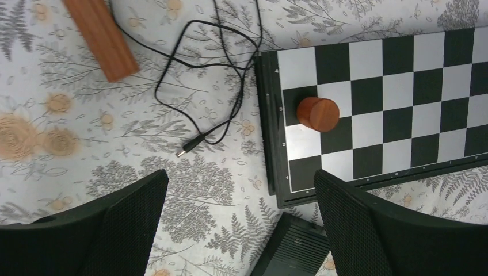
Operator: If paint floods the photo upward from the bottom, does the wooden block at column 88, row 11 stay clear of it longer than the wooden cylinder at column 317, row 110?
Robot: yes
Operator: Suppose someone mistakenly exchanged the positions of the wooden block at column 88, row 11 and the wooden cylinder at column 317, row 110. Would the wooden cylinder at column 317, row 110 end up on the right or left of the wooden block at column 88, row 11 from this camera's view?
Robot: left
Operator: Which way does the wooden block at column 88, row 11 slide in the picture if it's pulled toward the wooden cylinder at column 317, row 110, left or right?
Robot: right
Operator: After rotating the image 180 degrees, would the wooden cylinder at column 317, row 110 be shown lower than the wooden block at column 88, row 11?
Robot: no
